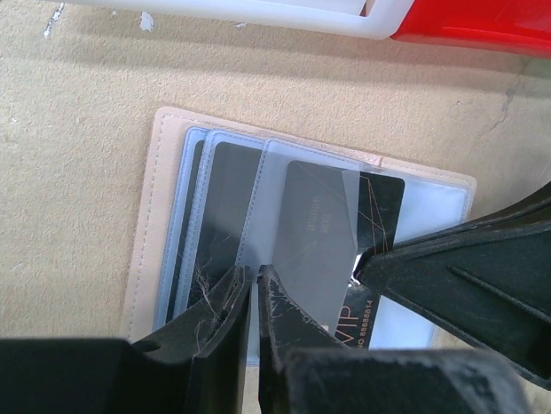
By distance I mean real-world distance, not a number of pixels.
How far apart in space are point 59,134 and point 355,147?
0.398ft

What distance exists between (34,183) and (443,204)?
0.182 meters

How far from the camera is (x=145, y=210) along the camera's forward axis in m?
0.147

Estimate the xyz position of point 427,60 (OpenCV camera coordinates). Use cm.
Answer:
(7.4, -7.1, 18.5)

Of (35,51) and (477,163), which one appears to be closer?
(35,51)

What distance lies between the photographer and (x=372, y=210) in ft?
0.565

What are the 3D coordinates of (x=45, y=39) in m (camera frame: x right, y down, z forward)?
(-0.078, -0.057, 0.129)

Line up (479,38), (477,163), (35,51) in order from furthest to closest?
(477,163) > (479,38) > (35,51)

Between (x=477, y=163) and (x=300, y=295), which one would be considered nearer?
(x=300, y=295)

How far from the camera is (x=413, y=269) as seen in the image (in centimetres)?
16.1

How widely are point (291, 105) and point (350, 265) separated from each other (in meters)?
0.075

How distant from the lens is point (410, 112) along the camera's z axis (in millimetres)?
185

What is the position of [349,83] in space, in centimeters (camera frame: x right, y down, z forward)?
(3.3, -5.5, 17.1)

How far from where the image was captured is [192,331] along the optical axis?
0.081 m

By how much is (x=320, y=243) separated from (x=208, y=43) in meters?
0.093

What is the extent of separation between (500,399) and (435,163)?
0.180 meters

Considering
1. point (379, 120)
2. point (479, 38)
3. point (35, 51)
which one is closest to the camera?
point (35, 51)

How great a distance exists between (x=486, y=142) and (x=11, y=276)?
0.227 m

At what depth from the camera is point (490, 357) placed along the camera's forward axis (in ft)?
0.106

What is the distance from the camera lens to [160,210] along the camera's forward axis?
0.149 metres

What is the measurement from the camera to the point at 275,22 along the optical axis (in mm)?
128

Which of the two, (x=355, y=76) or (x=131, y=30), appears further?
(x=355, y=76)

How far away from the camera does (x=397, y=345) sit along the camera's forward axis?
19.1cm
